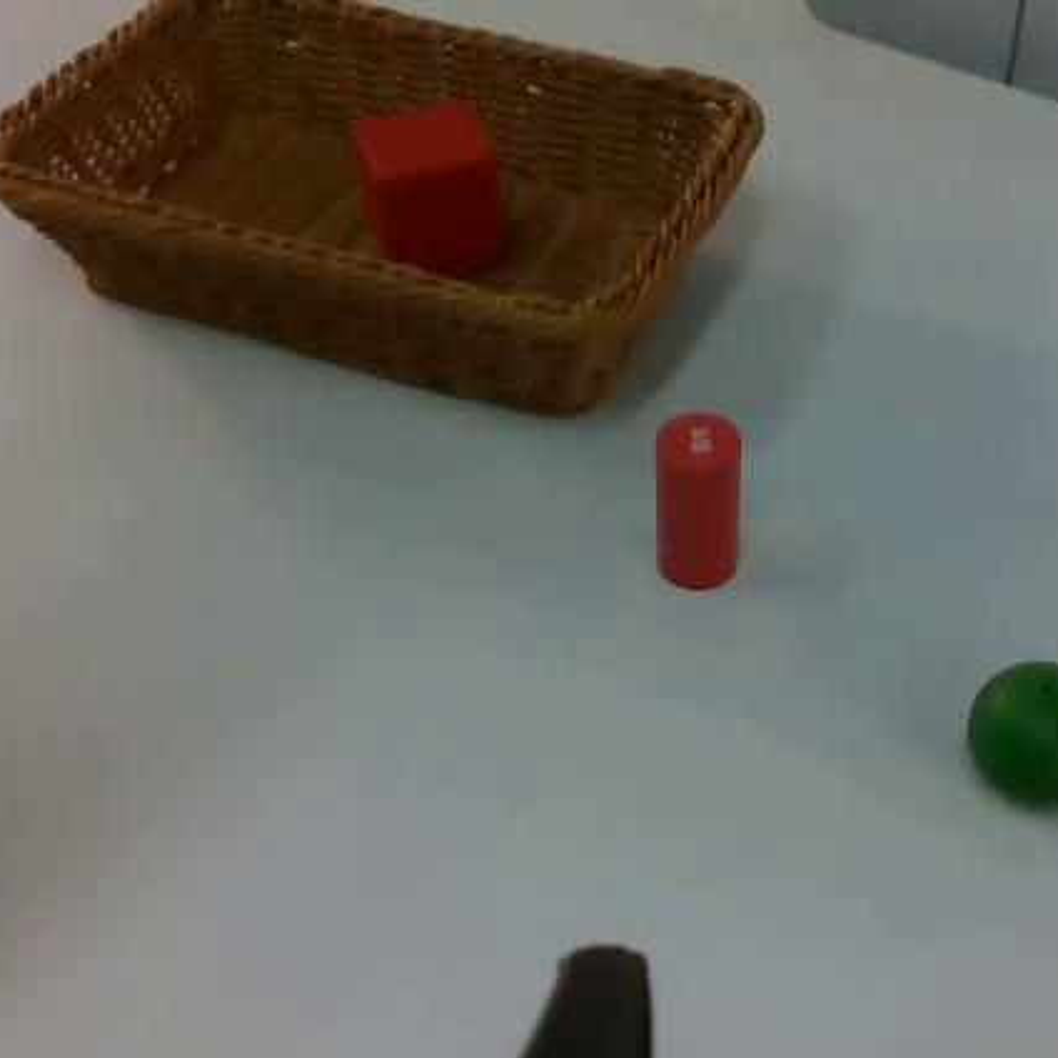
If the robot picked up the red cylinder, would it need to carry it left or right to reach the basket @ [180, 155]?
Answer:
left
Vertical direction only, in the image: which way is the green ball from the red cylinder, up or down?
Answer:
down
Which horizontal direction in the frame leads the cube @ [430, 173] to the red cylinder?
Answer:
right
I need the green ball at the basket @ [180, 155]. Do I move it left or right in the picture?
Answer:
left
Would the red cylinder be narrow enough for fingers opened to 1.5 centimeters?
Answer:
no
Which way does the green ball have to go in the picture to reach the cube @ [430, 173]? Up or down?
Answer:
up
